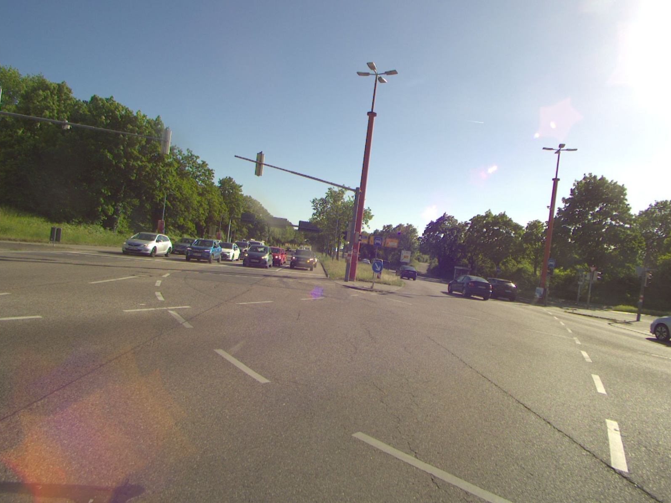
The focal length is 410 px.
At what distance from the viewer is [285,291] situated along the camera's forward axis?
15305 mm

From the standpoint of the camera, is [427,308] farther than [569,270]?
No

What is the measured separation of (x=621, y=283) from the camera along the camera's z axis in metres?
47.5

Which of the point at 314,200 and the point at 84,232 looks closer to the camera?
the point at 84,232

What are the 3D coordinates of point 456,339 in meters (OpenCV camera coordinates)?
(2.68, 1.88, 8.95)

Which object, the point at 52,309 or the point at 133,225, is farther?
the point at 133,225

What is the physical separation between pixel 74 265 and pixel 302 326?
1186 cm

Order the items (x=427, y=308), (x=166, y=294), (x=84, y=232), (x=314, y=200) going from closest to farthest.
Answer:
(x=166, y=294) → (x=427, y=308) → (x=84, y=232) → (x=314, y=200)

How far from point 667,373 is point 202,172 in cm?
6731

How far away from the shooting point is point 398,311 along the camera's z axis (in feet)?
42.6

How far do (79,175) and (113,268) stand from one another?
85.7 ft

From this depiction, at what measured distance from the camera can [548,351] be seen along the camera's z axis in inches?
362

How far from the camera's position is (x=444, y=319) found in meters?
12.8

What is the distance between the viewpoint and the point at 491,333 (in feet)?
35.2

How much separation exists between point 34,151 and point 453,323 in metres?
39.3

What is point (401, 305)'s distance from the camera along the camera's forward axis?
50.3 ft

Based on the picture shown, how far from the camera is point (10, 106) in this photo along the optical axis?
196 feet

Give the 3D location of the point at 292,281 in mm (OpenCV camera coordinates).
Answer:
(-2028, 1381, 19932)

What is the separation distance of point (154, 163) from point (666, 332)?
42.4m

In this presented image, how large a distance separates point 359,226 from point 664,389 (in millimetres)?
19573

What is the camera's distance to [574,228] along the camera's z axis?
49.2m

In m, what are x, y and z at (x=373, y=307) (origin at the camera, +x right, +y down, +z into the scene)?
(1.25, 1.75, 13.45)

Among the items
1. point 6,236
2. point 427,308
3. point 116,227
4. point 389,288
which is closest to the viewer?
point 427,308
